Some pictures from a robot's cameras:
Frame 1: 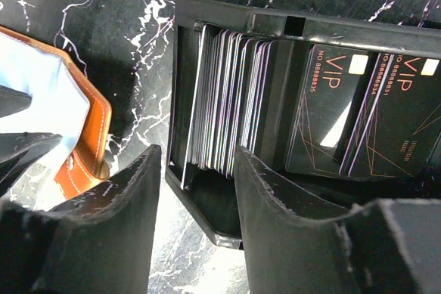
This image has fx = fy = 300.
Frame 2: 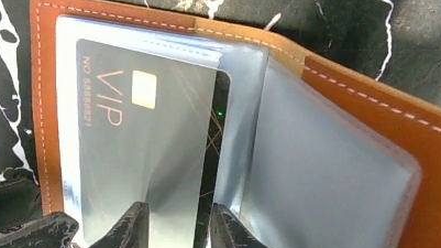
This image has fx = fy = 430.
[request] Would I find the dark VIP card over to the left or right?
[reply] Left
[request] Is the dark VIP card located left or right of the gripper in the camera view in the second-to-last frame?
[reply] Right
